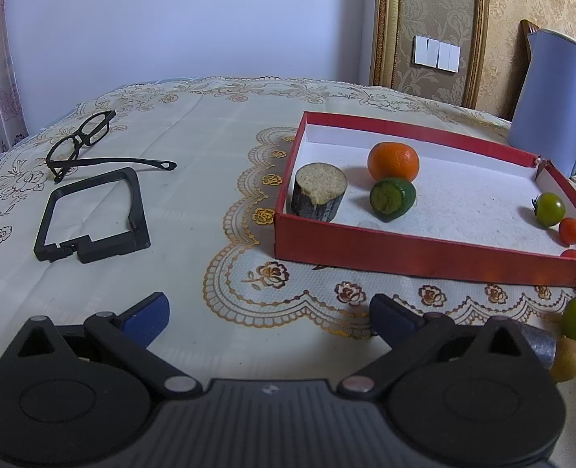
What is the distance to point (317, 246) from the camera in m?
0.168

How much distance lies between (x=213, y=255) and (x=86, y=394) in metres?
0.134

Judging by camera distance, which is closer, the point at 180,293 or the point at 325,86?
the point at 180,293

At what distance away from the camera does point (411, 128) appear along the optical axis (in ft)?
0.951

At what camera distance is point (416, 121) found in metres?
0.409

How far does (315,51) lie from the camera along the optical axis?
2.558 feet

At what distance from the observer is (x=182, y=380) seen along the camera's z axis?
62 mm

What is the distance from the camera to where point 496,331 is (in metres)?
0.076

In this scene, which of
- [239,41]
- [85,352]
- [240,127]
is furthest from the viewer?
[239,41]

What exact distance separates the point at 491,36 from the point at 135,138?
3.621 ft

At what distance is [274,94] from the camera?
46.5 centimetres

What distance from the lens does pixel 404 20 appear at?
654 mm

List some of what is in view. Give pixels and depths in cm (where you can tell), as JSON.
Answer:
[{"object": "dark cut stump", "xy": [320, 191], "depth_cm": 18.6}, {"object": "blue kettle", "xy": [551, 100]}, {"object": "yellow fruit", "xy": [568, 359]}, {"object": "red tray", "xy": [421, 253], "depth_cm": 15.8}]

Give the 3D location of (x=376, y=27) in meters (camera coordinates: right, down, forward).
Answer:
(0.250, -0.557, 0.662)

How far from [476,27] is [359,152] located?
841 mm

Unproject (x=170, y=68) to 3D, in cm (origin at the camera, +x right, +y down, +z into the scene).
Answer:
(-34.5, -49.1, 75.6)

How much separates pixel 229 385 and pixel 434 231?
0.191 meters

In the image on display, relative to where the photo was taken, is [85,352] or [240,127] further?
[240,127]
